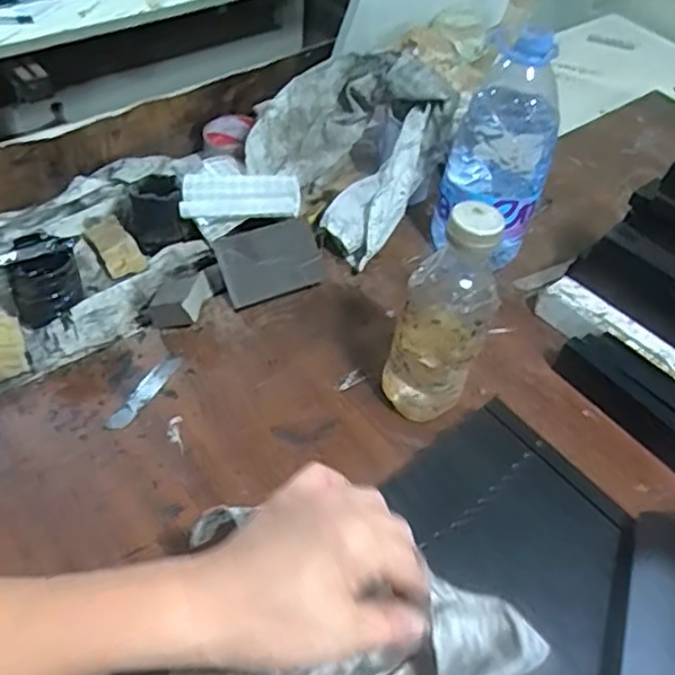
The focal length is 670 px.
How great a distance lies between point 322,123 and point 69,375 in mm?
419

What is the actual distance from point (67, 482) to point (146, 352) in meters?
0.146

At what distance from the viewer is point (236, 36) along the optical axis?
1.650 metres

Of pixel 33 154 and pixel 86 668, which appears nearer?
pixel 86 668

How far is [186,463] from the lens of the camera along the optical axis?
0.564 meters

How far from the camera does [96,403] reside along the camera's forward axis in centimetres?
59.3

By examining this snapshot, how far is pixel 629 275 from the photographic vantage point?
647 millimetres

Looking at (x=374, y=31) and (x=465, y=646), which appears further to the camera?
(x=374, y=31)

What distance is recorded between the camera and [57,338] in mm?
640

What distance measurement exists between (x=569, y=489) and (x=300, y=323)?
0.296m

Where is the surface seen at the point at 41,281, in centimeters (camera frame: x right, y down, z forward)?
(-27.2, -5.1, 61.8)

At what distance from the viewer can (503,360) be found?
66.9cm

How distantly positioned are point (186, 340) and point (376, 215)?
23.7 centimetres

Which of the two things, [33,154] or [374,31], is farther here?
[374,31]

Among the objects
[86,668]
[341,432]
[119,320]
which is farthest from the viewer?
[119,320]

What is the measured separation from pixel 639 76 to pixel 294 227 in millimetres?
746

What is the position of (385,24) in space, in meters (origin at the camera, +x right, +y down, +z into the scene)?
(0.062, -0.402, 0.863)

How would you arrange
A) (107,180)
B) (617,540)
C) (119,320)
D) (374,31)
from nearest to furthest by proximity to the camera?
(617,540), (119,320), (107,180), (374,31)

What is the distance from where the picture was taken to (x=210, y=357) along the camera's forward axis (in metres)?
0.637

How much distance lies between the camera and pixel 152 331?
65.0cm

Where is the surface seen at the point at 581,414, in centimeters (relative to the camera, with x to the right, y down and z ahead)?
(23.0, 7.3, 63.4)

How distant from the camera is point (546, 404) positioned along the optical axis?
2.088ft

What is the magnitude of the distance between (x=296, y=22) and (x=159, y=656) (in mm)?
1721
